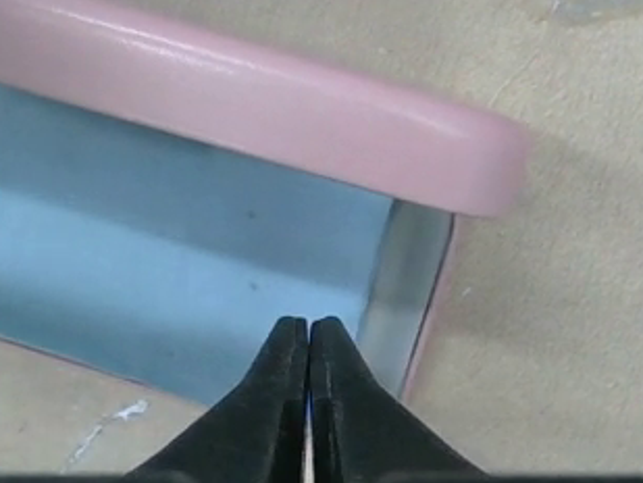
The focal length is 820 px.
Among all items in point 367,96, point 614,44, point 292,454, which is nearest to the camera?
point 292,454

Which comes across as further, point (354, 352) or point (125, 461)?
point (125, 461)

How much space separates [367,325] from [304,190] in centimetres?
3.6

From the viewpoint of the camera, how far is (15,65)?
11.5 centimetres

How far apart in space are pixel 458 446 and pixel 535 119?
80 mm

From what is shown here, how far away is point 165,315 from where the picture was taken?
0.197 m

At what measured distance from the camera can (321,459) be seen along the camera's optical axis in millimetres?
88

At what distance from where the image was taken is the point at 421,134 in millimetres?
111

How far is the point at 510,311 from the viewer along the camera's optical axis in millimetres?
195

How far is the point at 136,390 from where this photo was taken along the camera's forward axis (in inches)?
7.98

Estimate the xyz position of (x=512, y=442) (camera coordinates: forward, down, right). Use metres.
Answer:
(0.197, 0.049, 0.046)

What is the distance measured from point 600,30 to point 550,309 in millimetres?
66

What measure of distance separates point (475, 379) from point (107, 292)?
0.301 ft

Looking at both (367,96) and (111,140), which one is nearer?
(367,96)

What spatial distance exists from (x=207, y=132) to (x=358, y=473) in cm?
5.5

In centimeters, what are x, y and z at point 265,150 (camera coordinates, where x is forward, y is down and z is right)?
(11.3, -1.2, -0.8)

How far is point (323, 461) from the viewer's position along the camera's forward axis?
3.40 inches

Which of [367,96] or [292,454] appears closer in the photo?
[292,454]

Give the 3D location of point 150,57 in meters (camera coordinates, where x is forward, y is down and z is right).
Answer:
(0.113, -0.025, -0.024)

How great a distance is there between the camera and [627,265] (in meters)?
0.192

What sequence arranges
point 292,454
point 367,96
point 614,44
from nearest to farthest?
point 292,454, point 367,96, point 614,44

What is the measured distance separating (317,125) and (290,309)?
0.090m

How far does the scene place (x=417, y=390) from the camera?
198 mm
